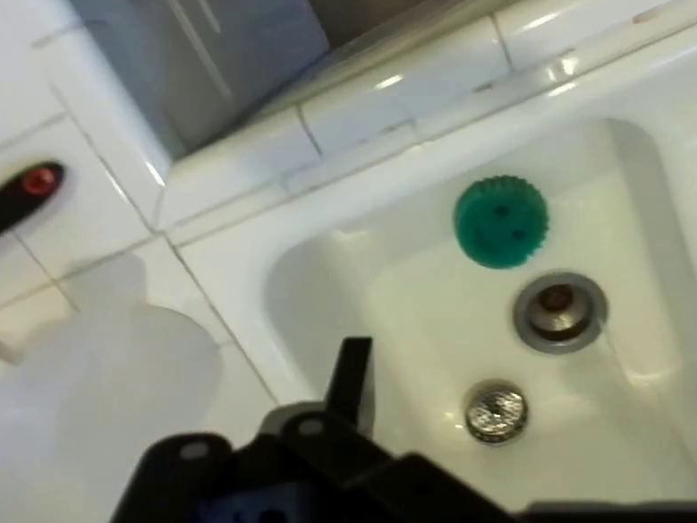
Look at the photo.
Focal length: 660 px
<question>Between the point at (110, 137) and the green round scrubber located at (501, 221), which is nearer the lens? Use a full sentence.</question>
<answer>Of the point at (110, 137) and the green round scrubber located at (501, 221), the one nearer the lens is the point at (110, 137).</answer>
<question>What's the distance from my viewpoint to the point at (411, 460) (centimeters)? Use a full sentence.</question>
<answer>The point at (411, 460) has a depth from the camera of 9.7 centimeters.</answer>
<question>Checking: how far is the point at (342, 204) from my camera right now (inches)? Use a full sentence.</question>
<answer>From the viewpoint of this photo, the point at (342, 204) is 20.5 inches away.</answer>
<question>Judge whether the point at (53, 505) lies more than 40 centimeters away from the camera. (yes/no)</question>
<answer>Yes</answer>
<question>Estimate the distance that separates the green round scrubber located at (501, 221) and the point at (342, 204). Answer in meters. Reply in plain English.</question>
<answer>Straight-line distance, the green round scrubber located at (501, 221) to the point at (342, 204): 0.233 meters.</answer>
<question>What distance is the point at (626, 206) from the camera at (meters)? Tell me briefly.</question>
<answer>The point at (626, 206) sits 0.684 meters from the camera.</answer>
